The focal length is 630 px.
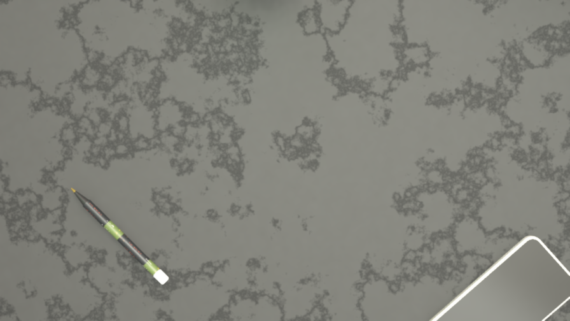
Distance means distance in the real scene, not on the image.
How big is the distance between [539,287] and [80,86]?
1.609ft

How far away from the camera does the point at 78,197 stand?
24.47 inches

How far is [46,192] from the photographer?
62.9 centimetres

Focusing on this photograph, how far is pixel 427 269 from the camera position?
24.56 inches

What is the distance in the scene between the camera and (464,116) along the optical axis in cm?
61.6

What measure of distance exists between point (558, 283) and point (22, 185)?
1.755 feet

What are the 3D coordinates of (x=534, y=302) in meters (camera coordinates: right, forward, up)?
(0.242, 0.615, -0.138)

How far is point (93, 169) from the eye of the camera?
2.058 ft

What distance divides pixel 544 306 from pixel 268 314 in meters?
0.27

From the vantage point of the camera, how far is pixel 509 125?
24.24 inches

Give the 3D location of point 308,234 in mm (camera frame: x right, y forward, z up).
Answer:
(23, 625, -73)

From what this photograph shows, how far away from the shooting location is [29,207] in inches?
24.82

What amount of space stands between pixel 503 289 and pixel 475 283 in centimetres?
2.7

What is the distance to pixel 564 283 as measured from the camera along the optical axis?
61.3 centimetres

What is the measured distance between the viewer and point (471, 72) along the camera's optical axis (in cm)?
61.4

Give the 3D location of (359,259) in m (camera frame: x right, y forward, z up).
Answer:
(0.073, 0.625, -0.098)

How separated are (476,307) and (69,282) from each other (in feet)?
1.32

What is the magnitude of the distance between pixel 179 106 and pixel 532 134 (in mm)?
346
